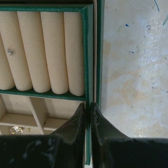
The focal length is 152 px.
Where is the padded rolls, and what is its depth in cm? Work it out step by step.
Pixel: (14, 49)
Endpoints: (5, 11), (24, 90)
Apparent span = sqrt((24 - 5)^2 + (90 - 11)^2) = 81 px
Physical span ≈ 6.1 cm
Depth = focal length * physical span / apparent span = 152 * 6.1 / 81 = 11.4 cm
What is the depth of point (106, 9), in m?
0.18
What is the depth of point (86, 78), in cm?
11.7
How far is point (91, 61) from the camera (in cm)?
11.5
